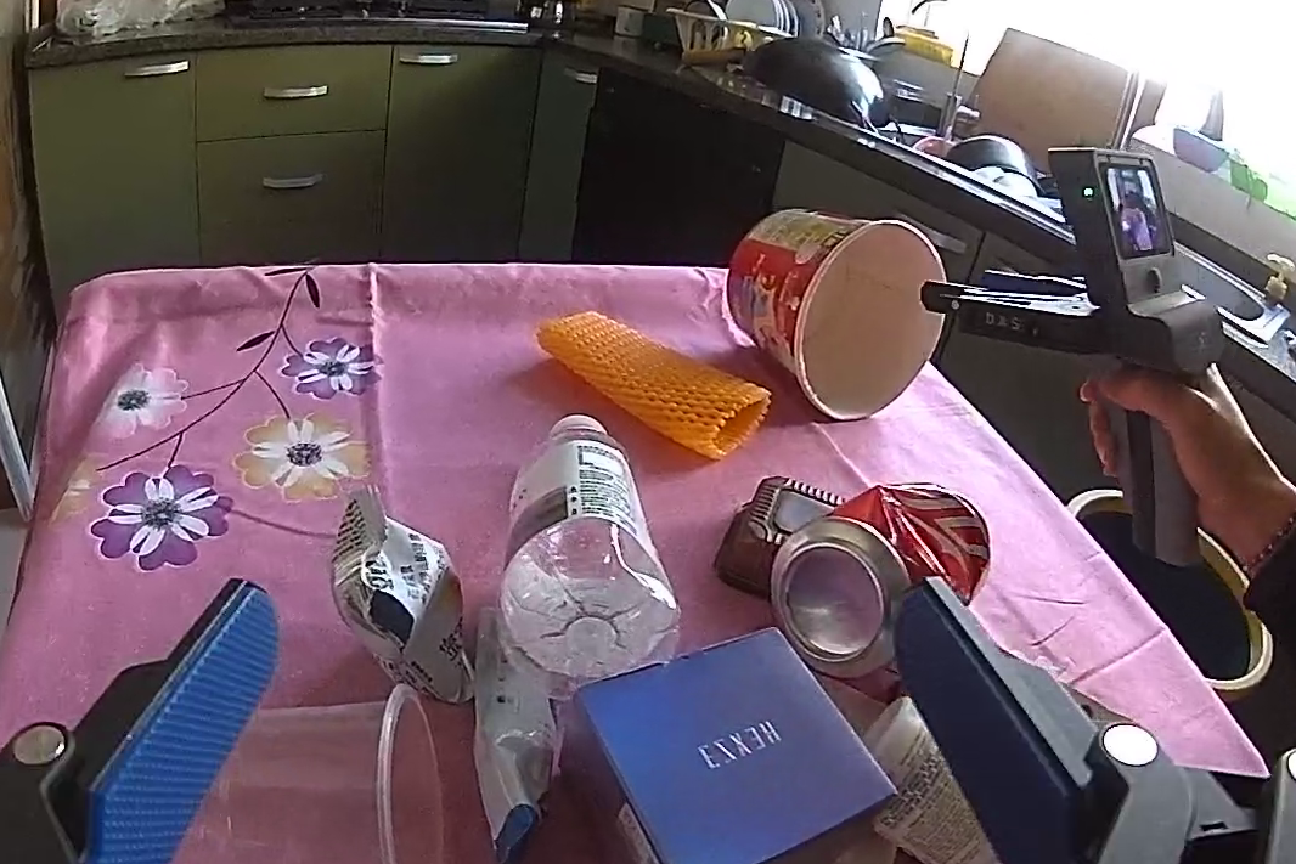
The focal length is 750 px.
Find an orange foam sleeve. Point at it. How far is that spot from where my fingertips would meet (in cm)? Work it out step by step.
Where the fingertips would meet: at (582, 577), depth ≈ 13.1 cm
Orange foam sleeve: at (709, 410), depth ≈ 41.4 cm
Forward = object depth − fingertip depth = 41.4 − 13.1 = 28.3 cm
Right of the fingertips ≈ 7.0 cm
Down from the fingertips ≈ -1.9 cm
Distance = √(forward² + right² + down²) = √(28.3² + 7.0² + (-1.9)²) = 29.2 cm
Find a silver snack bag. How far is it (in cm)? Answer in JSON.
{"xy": [398, 591], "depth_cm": 22.8}
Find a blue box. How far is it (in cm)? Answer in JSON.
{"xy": [722, 777], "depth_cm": 19.1}
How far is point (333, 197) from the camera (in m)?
1.710
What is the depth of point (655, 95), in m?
1.436
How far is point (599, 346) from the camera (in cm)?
46.2
